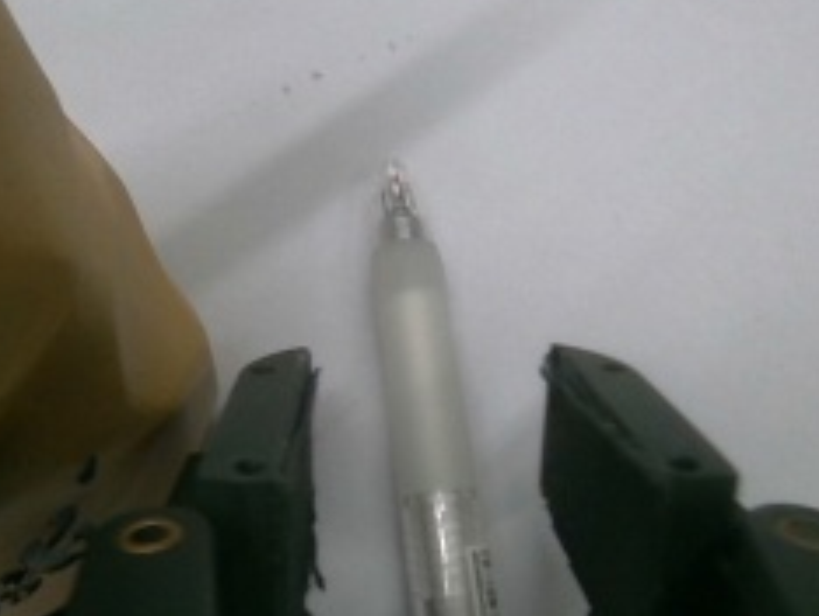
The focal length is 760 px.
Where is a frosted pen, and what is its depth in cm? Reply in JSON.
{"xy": [439, 474], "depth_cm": 10.9}
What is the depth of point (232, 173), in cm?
13.2
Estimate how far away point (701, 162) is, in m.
0.131
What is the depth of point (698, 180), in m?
0.130
